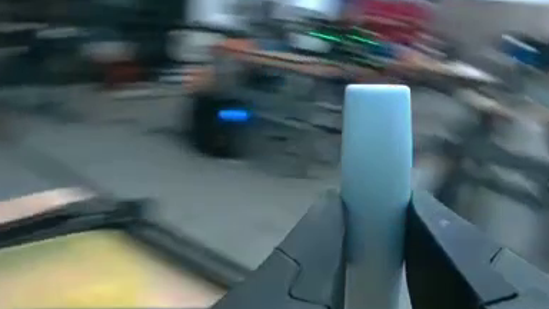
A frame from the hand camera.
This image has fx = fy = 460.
hey which is further back, the light-blue-handled spoon at (376, 168) or pixel (276, 16)
Answer:
pixel (276, 16)
hey which is further back, pixel (385, 3) or pixel (379, 182)
Answer:
pixel (385, 3)
hey which is further back, pixel (100, 278) or pixel (156, 9)
Answer:
pixel (156, 9)
hey which is further back, pixel (523, 43) or pixel (438, 73)
Answer:
pixel (438, 73)
What's the length of the vector from the light-blue-handled spoon at (376, 168) to pixel (100, 278) in metres?
Answer:
0.55 metres
Tell me how far it is between pixel (276, 16) and pixel (379, 182). (Unit: metres)
Answer:
4.52 metres
What's the 3D distance pixel (156, 9) to pixel (523, 43) in metres?
Answer:
3.36 metres
